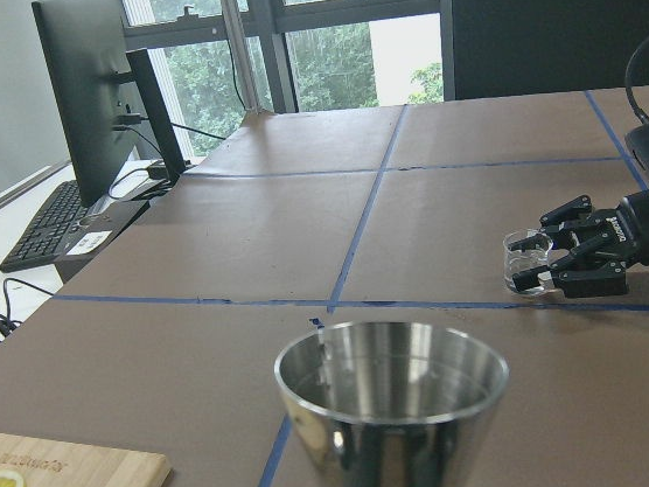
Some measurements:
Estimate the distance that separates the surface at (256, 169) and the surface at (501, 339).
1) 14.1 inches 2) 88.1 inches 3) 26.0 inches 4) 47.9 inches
3) 26.0 inches
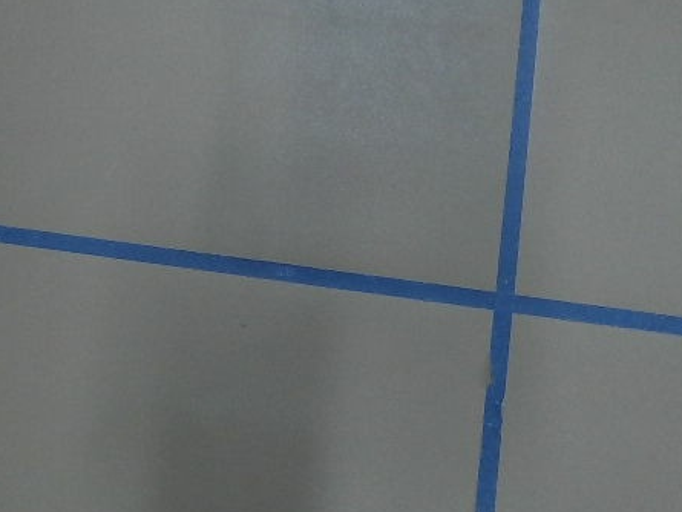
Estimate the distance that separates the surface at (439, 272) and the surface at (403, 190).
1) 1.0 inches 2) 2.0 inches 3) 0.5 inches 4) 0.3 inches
2) 2.0 inches
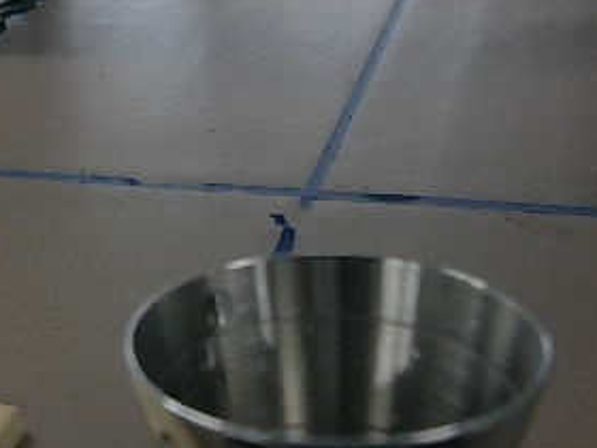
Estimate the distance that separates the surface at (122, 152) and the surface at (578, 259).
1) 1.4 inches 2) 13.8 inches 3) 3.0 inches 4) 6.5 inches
2) 13.8 inches
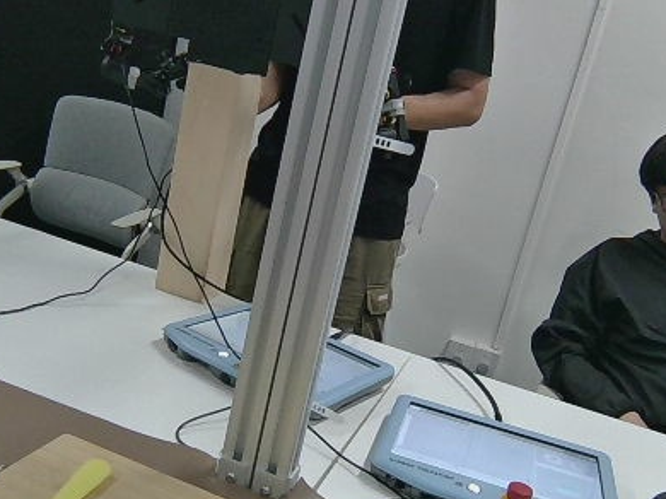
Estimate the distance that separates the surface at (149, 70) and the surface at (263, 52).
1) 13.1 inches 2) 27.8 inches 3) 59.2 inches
1) 13.1 inches
